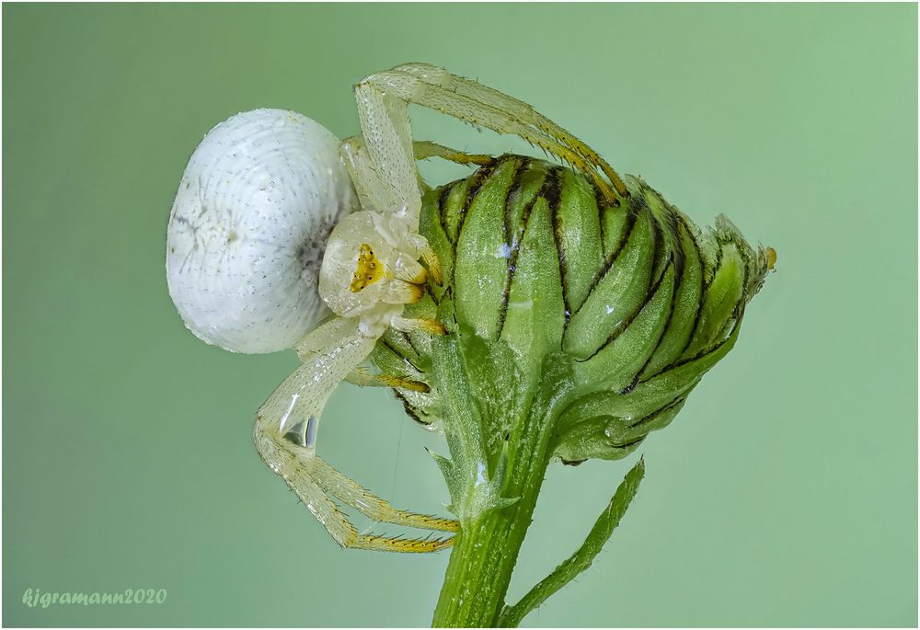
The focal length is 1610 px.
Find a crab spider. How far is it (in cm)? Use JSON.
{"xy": [351, 269], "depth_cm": 4.2}
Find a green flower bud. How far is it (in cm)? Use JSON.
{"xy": [569, 310], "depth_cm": 4.0}
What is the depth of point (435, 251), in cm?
4.1
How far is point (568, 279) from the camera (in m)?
0.040
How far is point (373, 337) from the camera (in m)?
0.043
